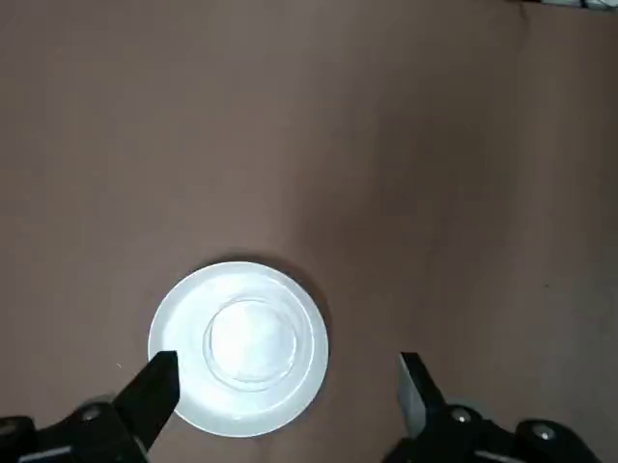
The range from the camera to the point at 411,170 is 39.6 centimeters.
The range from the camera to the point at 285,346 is 39.3 centimeters.
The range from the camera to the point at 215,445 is 40.1 centimeters.
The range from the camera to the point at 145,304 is 39.4 centimeters.
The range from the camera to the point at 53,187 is 38.6 centimeters.
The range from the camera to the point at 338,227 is 39.6 centimeters.
